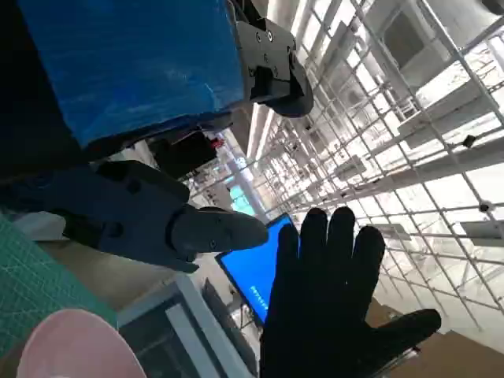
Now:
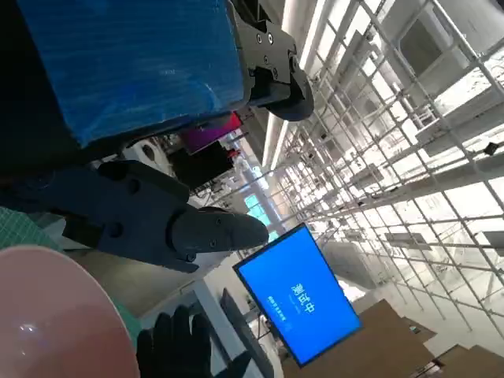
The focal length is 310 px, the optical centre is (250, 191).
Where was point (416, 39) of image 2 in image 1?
[399, 32]
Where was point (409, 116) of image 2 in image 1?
[391, 109]
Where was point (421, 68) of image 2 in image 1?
[404, 61]
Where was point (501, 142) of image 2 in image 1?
[479, 134]
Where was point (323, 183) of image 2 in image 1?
[307, 175]
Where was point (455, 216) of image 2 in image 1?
[434, 207]
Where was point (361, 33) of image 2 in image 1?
[346, 24]
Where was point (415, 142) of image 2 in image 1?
[397, 134]
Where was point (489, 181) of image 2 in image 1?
[466, 173]
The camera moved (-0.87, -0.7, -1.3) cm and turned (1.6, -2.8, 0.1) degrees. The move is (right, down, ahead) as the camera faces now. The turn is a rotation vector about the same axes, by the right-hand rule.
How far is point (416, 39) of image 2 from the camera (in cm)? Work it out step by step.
Same point in image 1: (399, 32)
Lens distortion: small
Corrected for the turn = (399, 32) rotated by (-1.6, 2.8, -0.1) degrees = (416, 39)
Shift in x = 416 − 416 = 0 px, too small to triangulate
Estimated depth ≈ 286.4 cm
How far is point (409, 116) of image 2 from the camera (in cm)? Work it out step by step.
Same point in image 1: (391, 109)
Lens distortion: small
Corrected for the turn = (391, 109) rotated by (-1.6, 2.8, -0.1) degrees = (408, 116)
Shift in x = 408 − 409 = -1 px, too small to triangulate
Estimated depth ≈ 344.4 cm
